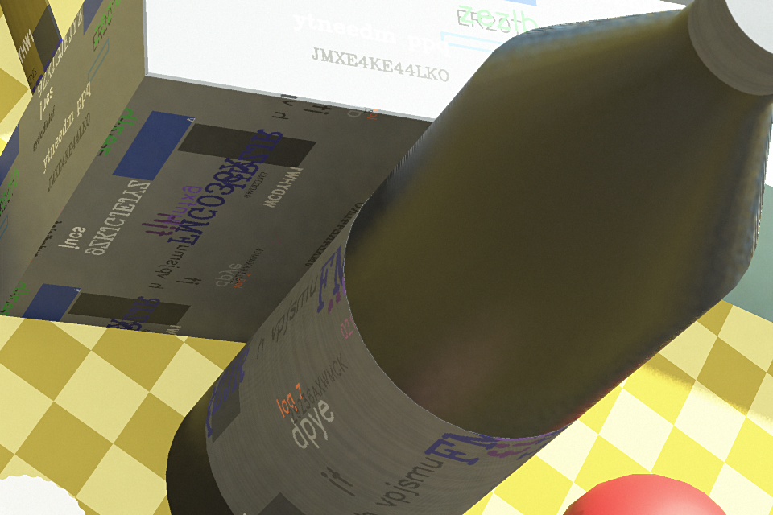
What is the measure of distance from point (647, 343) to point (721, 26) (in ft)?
0.325

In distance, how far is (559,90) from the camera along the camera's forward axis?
0.542 metres

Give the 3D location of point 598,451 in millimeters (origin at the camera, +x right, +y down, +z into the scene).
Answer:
(79, 72, 821)

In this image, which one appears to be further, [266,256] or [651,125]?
[266,256]

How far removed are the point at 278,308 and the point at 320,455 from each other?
5.3 cm

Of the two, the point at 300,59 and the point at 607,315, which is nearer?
the point at 607,315

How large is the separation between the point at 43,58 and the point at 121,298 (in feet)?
0.317

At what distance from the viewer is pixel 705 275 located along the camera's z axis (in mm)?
555

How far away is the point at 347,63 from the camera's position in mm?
650

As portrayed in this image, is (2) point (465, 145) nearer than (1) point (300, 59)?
Yes

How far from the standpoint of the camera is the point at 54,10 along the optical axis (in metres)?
0.766

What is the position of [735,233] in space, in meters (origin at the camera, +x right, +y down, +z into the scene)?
(0.088, -0.006, 0.553)

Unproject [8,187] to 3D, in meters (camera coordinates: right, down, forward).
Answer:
(-0.129, -0.024, 0.753)

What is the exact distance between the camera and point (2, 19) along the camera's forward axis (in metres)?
0.800

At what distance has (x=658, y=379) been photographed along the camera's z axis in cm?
84.8

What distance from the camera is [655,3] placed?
0.713m

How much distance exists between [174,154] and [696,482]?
10.91 inches

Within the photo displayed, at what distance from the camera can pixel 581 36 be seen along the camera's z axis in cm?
55.1

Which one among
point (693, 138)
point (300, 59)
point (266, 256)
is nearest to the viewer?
point (693, 138)

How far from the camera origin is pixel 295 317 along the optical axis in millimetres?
650

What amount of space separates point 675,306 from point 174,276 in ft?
0.737

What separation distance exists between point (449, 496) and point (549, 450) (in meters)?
0.165

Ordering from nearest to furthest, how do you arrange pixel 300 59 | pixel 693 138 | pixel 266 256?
pixel 693 138 → pixel 300 59 → pixel 266 256
